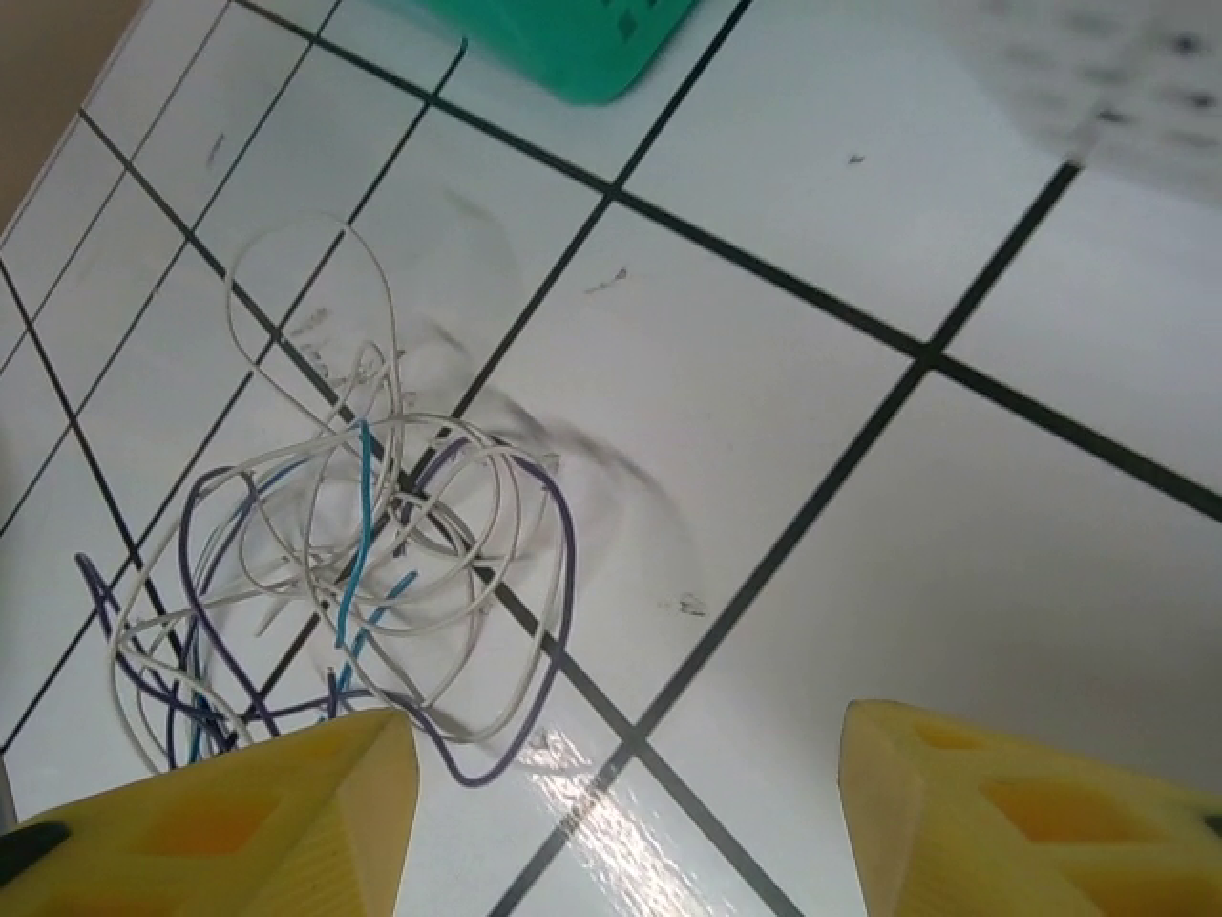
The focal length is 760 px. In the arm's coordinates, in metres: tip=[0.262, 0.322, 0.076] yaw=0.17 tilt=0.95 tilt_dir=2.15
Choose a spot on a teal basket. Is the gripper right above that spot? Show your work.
Teal basket: pixel (583, 48)
Where the gripper would land: (789, 750)
Offset right in the image ~ -0.025 m
Offset up in the image ~ 0.166 m
Image right, in the arm's axes = (cos(yaw), sin(yaw)) = (cos(0.17), sin(0.17)) = (0.986, 0.169)
Image up, in the arm's axes = (-sin(yaw), cos(yaw)) = (-0.169, 0.986)
Move = offset right * image right + offset up * image up = -0.025 * (0.986, 0.169) + 0.166 * (-0.169, 0.986) = (-0.053, 0.159) m
Target = tip + move = (0.262, 0.322) + (-0.053, 0.159) = (0.209, 0.481) m
Length of the move = sqrt((-0.053)**2 + 0.159**2) = 0.168 m
Lined up (within 0.02 m)? 0.168 >= 0.02, so no
